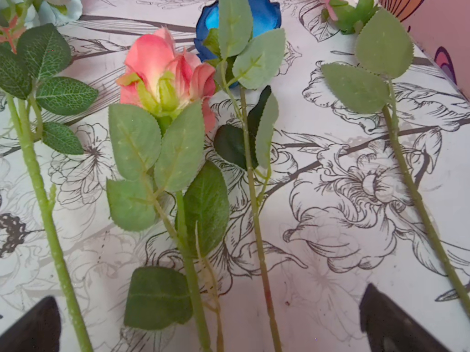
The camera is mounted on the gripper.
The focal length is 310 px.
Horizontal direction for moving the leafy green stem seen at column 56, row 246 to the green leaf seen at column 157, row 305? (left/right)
right
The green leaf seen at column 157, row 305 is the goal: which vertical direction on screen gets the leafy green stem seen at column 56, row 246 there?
down
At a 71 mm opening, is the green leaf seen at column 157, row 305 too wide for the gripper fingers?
no
